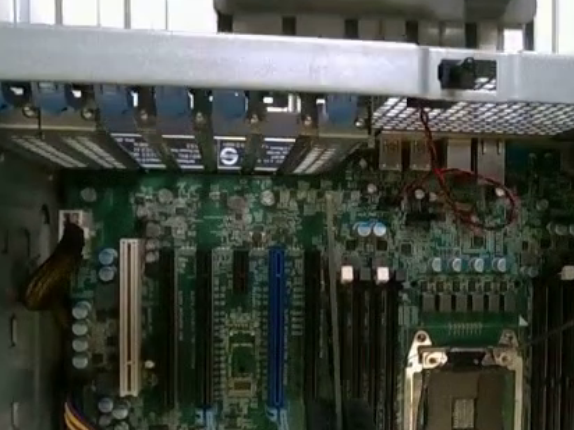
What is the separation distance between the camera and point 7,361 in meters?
0.24

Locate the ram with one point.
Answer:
(336, 340)

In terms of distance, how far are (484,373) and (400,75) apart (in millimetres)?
225

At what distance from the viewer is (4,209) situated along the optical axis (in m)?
0.24

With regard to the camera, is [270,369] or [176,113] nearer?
[176,113]

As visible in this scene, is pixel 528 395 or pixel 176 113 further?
pixel 528 395

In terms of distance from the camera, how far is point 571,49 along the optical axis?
1.238 ft

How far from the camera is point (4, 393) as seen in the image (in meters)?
0.24

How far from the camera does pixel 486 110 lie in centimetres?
23.0

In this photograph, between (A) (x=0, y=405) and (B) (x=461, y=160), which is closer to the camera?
(A) (x=0, y=405)

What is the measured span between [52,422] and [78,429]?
3.4 cm

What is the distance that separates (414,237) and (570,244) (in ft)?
0.34

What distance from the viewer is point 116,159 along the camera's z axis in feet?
0.90

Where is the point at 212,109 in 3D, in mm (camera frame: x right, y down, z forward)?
(-27, -38, 204)

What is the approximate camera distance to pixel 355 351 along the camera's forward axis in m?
0.32

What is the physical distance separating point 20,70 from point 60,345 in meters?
0.19

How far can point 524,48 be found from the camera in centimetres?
37.3

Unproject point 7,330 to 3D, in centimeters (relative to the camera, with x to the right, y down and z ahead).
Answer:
(-12.6, 5.2, 24.4)
